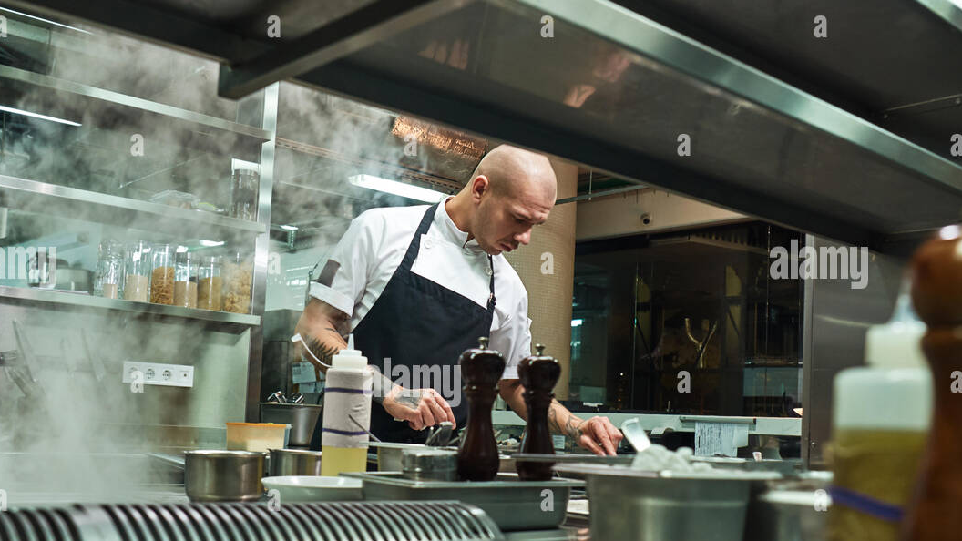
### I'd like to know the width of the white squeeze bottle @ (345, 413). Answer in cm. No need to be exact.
around 8 cm

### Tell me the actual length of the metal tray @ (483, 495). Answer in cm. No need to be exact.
around 34 cm

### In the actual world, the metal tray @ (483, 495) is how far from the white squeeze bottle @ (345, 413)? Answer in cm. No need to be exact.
around 36 cm

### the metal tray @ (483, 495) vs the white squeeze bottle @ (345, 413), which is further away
the white squeeze bottle

